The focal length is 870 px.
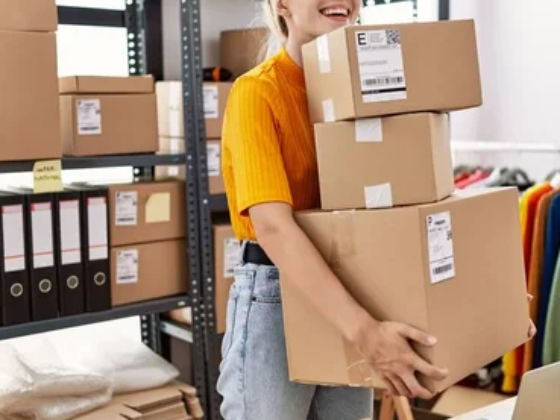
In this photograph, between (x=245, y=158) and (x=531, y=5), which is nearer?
(x=245, y=158)

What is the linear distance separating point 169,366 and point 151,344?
36 cm

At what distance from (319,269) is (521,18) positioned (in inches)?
96.3

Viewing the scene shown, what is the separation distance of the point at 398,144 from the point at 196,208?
1.28 metres

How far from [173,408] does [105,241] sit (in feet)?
1.72

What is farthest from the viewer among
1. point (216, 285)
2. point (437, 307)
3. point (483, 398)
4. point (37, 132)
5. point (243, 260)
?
point (483, 398)

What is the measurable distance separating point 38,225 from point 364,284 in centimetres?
122

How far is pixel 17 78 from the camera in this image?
86.8 inches

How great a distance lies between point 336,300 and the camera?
1.41 m

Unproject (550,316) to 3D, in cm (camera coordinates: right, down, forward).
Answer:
(91, 36, 289)

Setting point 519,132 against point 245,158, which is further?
point 519,132

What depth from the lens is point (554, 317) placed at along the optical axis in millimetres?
2890

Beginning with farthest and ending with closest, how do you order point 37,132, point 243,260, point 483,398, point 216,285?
point 483,398 > point 216,285 > point 37,132 > point 243,260

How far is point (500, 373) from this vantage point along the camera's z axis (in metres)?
3.23

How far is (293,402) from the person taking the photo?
1.64 m

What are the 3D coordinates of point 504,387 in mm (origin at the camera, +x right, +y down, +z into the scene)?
(805, 636, 3090)

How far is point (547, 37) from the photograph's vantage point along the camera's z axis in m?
3.43

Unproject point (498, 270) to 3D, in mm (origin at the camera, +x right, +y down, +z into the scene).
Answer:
(385, 107, 1517)

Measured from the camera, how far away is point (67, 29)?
278 cm

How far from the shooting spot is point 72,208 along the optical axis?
7.88 feet

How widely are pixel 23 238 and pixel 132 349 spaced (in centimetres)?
58

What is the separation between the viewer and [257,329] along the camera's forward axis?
5.36ft

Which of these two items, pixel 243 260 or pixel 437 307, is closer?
pixel 437 307
